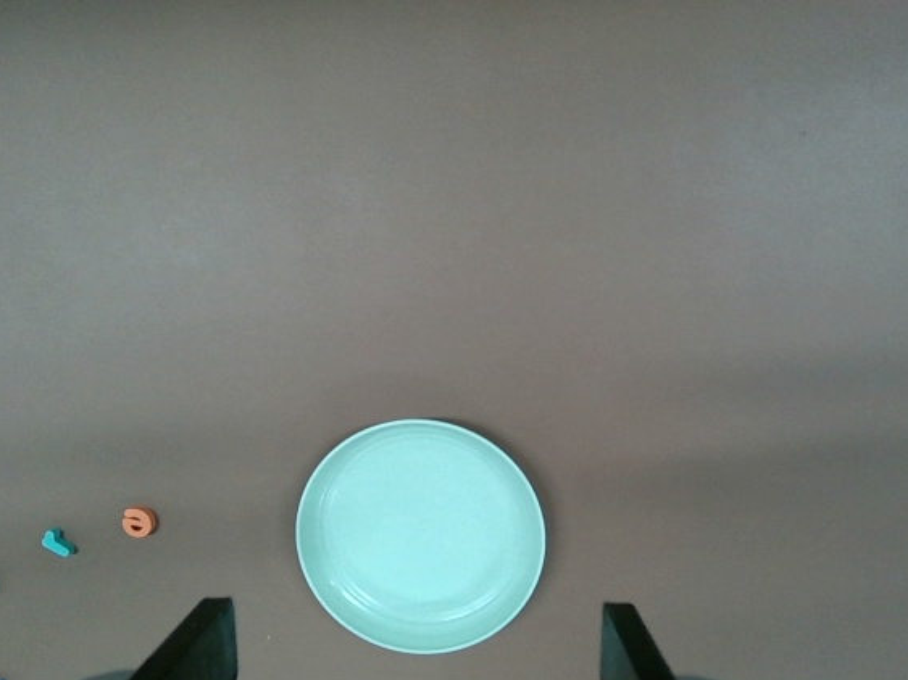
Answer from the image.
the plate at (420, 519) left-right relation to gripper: left
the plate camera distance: 51.2 centimetres
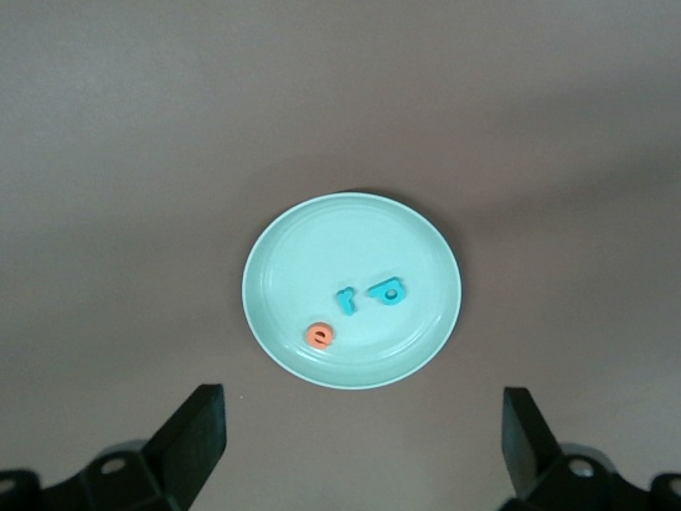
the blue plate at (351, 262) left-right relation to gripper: left
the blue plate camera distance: 44.8 centimetres
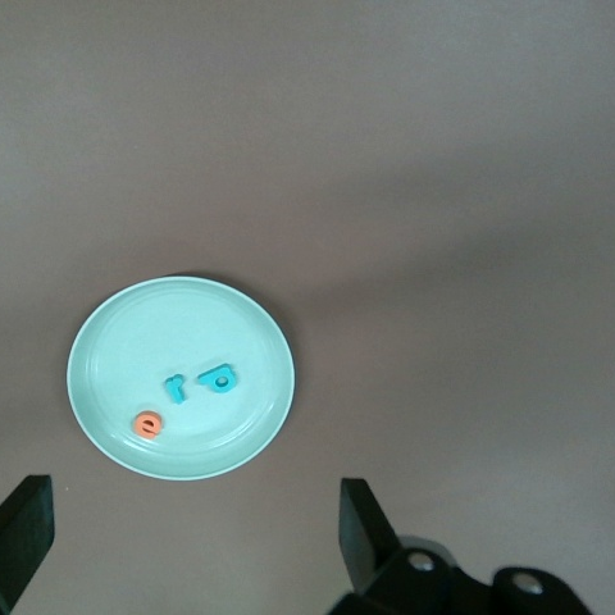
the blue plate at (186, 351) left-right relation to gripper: left
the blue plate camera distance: 44.8 centimetres
